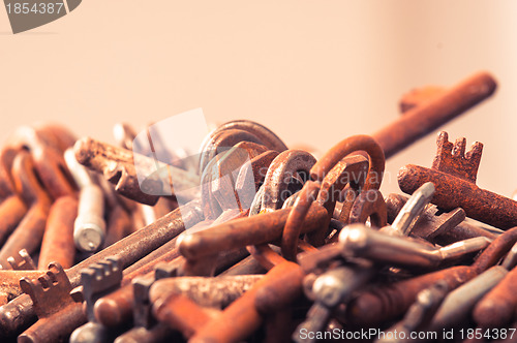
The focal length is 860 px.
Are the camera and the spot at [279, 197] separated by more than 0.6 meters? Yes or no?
no
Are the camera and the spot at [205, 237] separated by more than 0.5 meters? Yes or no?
no
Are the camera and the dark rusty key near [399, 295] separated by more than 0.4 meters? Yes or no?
no
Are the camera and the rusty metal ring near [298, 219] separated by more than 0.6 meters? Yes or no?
no
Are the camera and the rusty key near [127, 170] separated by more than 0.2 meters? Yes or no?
yes
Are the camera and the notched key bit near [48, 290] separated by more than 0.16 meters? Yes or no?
yes
